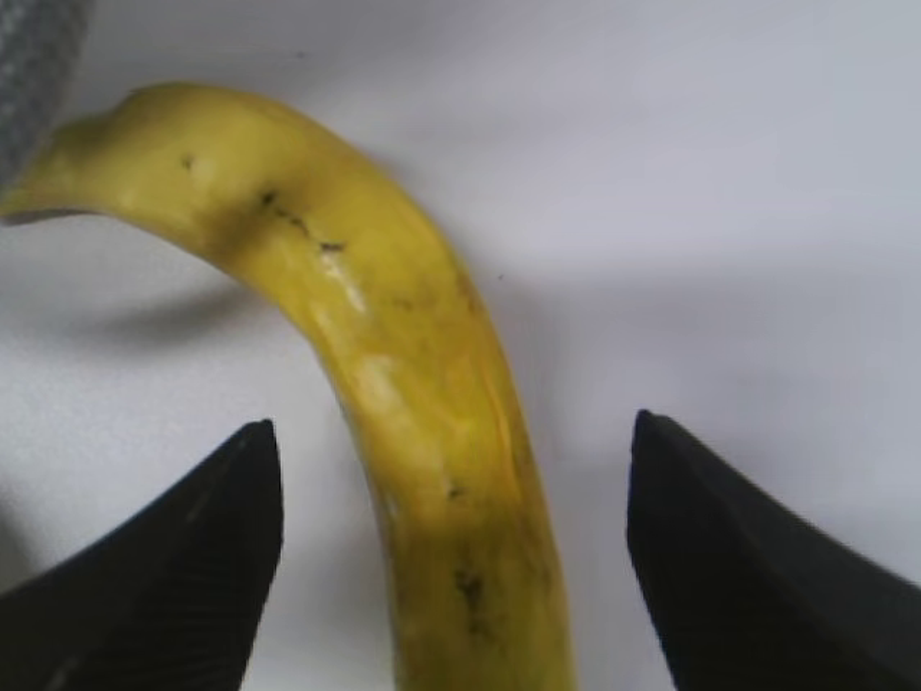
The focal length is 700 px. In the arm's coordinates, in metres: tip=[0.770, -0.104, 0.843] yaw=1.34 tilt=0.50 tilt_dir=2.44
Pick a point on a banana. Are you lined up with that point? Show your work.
Banana: at (433, 434)
Spot straight below the gripper: (449, 461)
Error right in the image ≈ -0.003 m
Error up in the image ≈ 0.005 m
Image right, in the arm's axes = (cos(yaw), sin(yaw)) = (cos(1.34), sin(1.34)) = (0.229, 0.973)
Image up, in the arm's axes = (-sin(yaw), cos(yaw)) = (-0.973, 0.229)
Move = error right × image right + error up × image up = -0.003 × (0.229, 0.973) + 0.005 × (-0.973, 0.229) = (-0.006, -0.002) m
New position = tip + move = (0.770, -0.104) + (-0.006, -0.002) = (0.764, -0.106) m
Length of the move = √((-0.006)² + (-0.002)²) = 0.006 m
Lined up (within 0.02 m)? 0.006 < 0.02, so yes
